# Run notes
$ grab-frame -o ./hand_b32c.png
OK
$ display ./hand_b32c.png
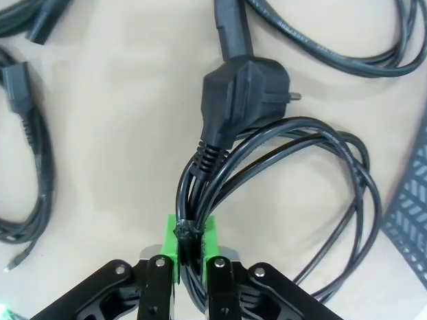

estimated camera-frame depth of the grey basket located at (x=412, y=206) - 6 inches
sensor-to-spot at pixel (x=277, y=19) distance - 5 inches
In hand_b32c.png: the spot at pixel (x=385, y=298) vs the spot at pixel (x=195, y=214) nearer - The spot at pixel (x=195, y=214)
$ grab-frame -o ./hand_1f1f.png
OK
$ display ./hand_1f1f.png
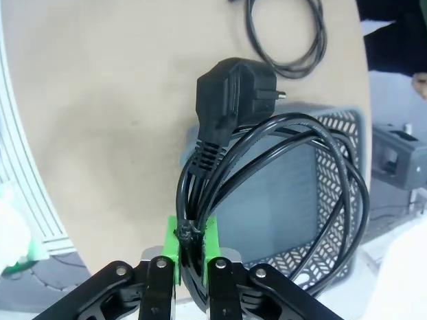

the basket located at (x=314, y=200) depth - 17 inches
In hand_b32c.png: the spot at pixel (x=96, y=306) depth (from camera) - 3 inches
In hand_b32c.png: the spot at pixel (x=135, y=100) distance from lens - 6 inches
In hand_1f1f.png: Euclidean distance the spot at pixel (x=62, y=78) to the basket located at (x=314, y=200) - 19 inches
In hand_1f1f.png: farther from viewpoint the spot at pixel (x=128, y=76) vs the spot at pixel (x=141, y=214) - The spot at pixel (x=141, y=214)
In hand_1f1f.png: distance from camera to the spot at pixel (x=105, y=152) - 14 inches
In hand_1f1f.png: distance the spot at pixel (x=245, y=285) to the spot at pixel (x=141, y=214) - 13 inches
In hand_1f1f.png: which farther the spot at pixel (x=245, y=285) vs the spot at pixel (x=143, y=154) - The spot at pixel (x=143, y=154)
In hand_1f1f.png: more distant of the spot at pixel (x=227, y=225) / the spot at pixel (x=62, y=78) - The spot at pixel (x=227, y=225)
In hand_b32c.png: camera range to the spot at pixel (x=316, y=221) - 8 inches
